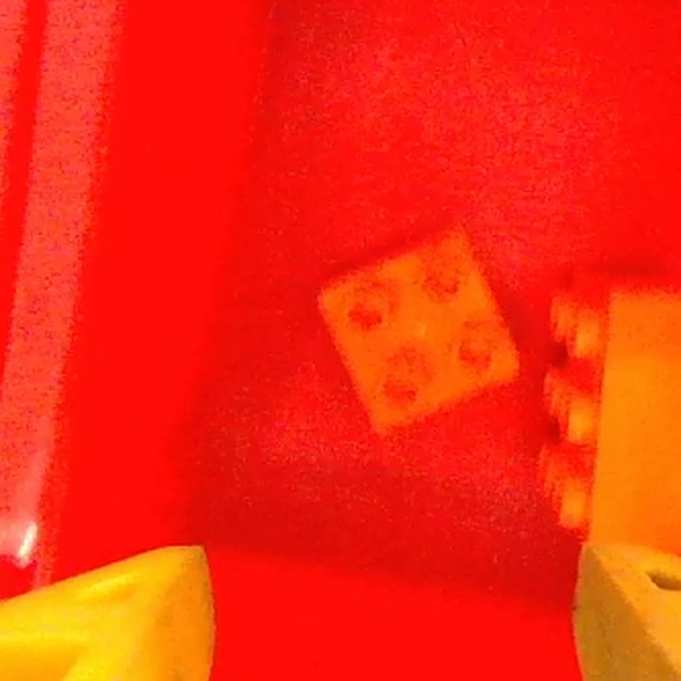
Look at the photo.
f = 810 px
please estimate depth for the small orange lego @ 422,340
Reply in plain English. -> Roughly 16.8 cm.
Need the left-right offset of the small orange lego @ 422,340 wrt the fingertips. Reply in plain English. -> Just about 0.7 cm to the right.
